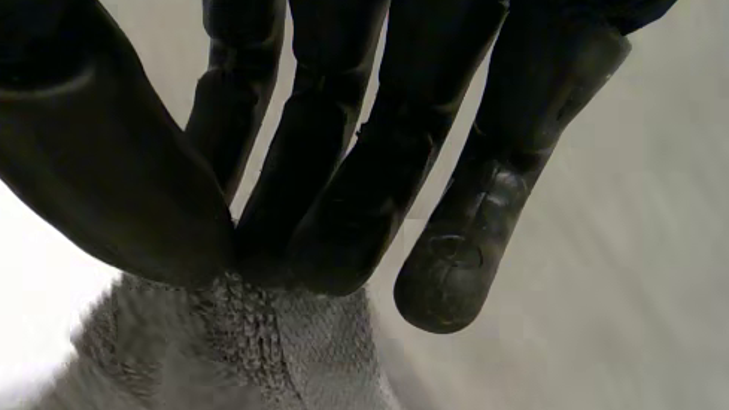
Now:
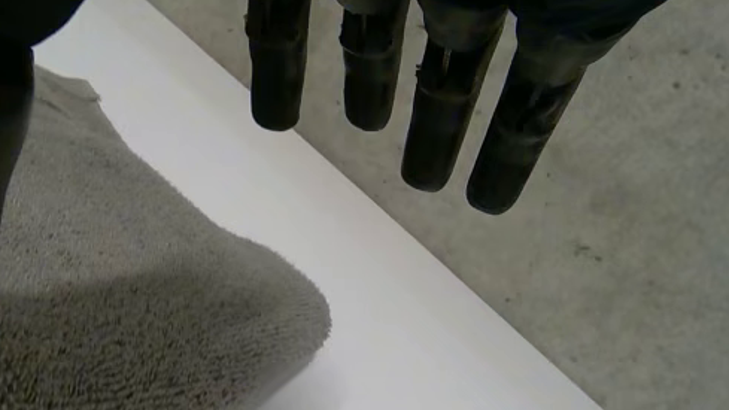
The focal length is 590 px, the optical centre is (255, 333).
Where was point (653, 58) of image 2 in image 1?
[537, 215]
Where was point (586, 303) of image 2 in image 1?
out of view
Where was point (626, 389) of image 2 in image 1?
out of view
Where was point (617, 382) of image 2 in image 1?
out of view
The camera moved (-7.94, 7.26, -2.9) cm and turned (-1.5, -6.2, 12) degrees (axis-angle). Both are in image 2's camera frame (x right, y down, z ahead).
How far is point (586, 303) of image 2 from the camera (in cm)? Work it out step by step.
Match in image 1: out of view, so can't triangulate
Depth by eye ≈ 61.8 cm
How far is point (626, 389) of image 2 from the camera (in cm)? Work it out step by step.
Match in image 1: out of view, so can't triangulate
Depth by eye ≈ 62.6 cm
